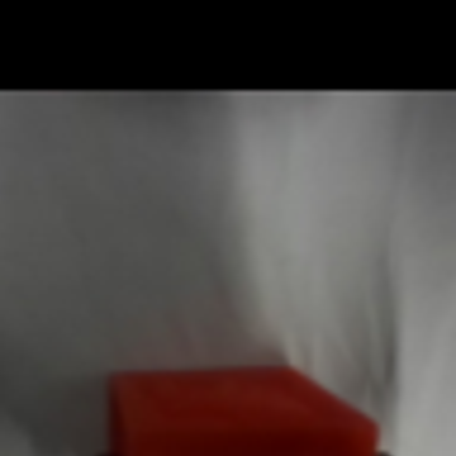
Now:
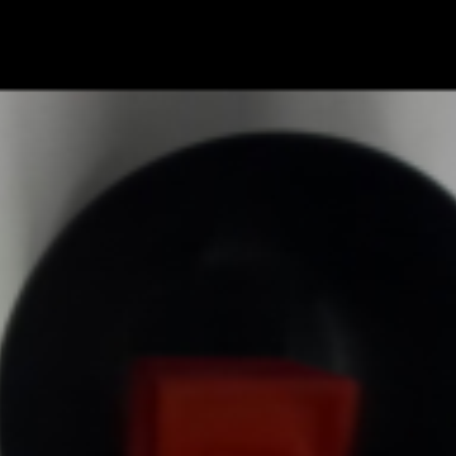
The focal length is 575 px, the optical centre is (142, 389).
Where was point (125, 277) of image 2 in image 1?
out of view
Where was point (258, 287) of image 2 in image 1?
out of view
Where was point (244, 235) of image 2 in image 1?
out of view
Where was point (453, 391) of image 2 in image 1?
out of view
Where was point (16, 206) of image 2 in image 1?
out of view
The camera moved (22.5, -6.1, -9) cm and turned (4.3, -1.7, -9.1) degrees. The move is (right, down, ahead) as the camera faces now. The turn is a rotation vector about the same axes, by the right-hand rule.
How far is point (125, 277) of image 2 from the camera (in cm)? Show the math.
In image 1: out of view, so can't triangulate
Depth by eye: about 21.5 cm
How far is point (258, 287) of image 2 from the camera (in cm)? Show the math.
In image 1: out of view, so can't triangulate
Depth by eye: about 22.7 cm
